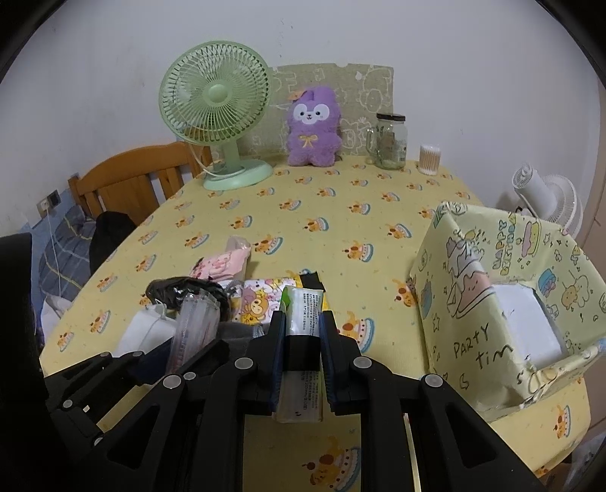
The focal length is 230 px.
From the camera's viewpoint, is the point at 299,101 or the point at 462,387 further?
the point at 299,101

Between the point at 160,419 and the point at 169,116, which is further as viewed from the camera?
the point at 169,116

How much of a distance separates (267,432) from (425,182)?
1.738ft

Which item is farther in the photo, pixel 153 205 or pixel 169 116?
pixel 153 205

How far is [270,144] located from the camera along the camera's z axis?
62.7 cm

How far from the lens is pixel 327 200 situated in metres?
0.391

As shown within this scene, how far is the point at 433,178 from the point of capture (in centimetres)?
47.3

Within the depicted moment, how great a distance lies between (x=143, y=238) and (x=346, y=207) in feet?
1.164

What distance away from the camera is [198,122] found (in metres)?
0.339

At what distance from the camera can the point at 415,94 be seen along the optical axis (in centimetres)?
46.0

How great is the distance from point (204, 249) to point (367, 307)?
0.225m

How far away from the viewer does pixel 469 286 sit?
0.348 ft

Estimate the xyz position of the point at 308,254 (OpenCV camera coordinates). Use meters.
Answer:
(0.009, -0.006, 0.280)

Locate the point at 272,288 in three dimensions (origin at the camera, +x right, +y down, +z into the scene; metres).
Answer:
(-0.025, 0.026, 0.207)

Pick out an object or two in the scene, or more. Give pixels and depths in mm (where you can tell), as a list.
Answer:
- glass jar (390, 142)
- cotton-swab tub (430, 159): 470 mm
- green fan (216, 110): 332 mm
- purple plush (313, 129): 490 mm
- wooden chair (133, 182): 717 mm
- green-and-white tissue pack (303, 303): 117 mm

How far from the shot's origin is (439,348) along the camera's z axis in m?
0.135

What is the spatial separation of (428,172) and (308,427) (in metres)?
0.582

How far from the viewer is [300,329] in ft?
0.355
